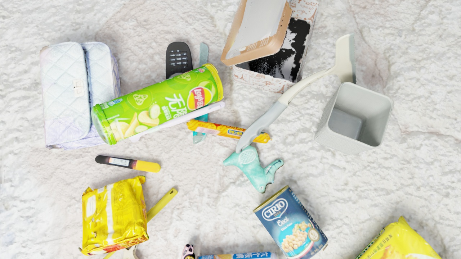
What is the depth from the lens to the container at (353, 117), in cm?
57.2
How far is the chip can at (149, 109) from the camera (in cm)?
56.5
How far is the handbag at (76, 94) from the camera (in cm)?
60.6
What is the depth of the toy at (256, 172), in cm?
59.9
